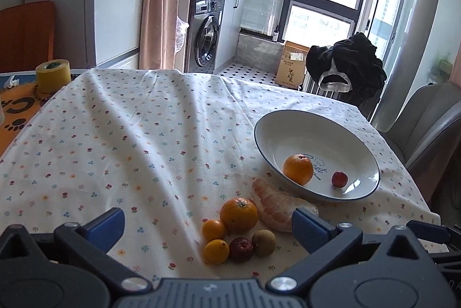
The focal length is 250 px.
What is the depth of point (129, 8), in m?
1.006
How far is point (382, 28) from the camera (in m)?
1.547
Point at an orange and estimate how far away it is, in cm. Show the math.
Position in the image: (237, 213)
Endpoints: (228, 200), (250, 229)
Apparent size = √((250 - 228)² + (229 - 200)²) = 36 px
Real size ≈ 3.9 cm
Depth = focal length × real size / apparent size = 250 × 3.9 / 36 = 27.1 cm
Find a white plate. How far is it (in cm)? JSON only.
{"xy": [284, 133], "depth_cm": 40.6}
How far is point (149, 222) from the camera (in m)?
0.262
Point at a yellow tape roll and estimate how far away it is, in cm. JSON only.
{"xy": [51, 74], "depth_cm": 43.8}
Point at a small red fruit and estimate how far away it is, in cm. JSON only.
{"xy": [340, 179], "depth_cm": 32.4}
